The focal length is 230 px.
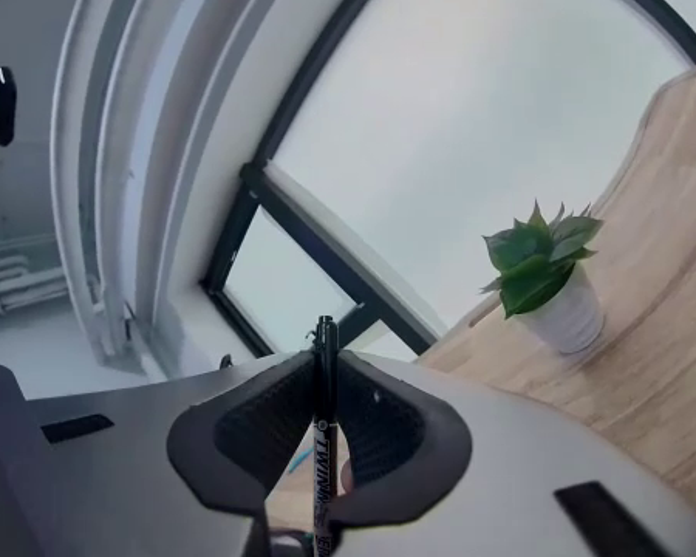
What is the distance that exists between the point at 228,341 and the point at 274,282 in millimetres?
527

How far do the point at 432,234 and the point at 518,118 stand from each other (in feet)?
1.682

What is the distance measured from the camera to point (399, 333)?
0.922m

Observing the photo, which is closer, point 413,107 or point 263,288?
point 413,107

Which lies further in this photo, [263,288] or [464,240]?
[263,288]

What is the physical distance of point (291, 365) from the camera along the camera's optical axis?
0.324 feet

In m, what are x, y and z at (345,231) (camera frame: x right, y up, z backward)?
(-0.008, 0.201, -0.983)

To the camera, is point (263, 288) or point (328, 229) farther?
point (263, 288)

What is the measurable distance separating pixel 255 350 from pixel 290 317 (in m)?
0.384

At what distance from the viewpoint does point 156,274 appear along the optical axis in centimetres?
127.2

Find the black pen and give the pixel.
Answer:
[320, 457]

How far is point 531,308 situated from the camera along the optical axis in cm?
21.7

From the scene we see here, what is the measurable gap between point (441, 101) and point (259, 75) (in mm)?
680

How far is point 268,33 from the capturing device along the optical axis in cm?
49.7

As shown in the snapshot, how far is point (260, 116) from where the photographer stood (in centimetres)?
80.3

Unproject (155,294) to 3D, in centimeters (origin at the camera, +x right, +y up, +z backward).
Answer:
(-138.5, -16.6, -138.7)

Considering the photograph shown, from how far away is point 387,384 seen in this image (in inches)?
3.28

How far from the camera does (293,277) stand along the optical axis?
3.795 feet
